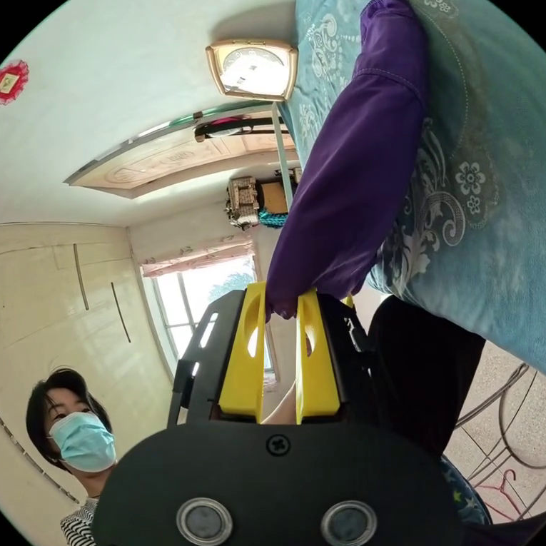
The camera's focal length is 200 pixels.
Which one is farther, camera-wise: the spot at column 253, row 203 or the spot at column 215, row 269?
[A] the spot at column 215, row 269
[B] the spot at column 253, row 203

[A] the spot at column 215, row 269

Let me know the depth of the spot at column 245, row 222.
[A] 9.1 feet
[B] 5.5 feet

[A] 9.1 feet

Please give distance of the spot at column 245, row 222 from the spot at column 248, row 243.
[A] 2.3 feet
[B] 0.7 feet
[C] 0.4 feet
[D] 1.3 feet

[A] 2.3 feet

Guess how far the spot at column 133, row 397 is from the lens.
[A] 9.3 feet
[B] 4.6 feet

[A] 9.3 feet

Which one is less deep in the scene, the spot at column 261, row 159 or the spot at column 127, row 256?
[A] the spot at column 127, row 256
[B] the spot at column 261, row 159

[B] the spot at column 261, row 159

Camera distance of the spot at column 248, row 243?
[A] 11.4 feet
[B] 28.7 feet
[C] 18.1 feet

[A] 11.4 feet

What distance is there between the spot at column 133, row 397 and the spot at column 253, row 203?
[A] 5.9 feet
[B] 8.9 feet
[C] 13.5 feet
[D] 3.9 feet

[C] 13.5 feet

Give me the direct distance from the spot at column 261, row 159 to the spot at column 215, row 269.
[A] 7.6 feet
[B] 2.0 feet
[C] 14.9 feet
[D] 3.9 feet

[A] 7.6 feet

